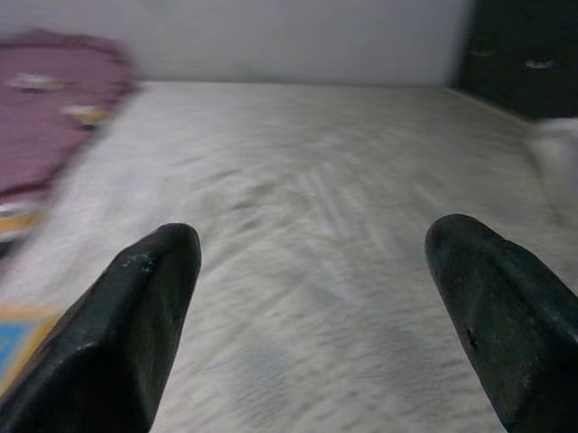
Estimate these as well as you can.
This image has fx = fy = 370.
depth diff the spot at pixel <473, 160> - the spot at pixel <424, 335>:
45.1 cm
proximity winner the pink blanket at <54, 117> vs the spot at pixel <254, 310>:
the spot at pixel <254, 310>
the spot at pixel <254, 310> to the pink blanket at <54, 117> straight line:
73.2 cm
the spot at pixel <35, 315> z distance from camera:
39.1 cm
distance camera to the spot at pixel <329, 207>:
62.4 cm
the spot at pixel <399, 244> range from camera:
54.3 cm
d(the spot at pixel <35, 315>, the spot at pixel <340, 218>):
42.2 cm
the spot at pixel <340, 218> observed depth:
59.7 cm
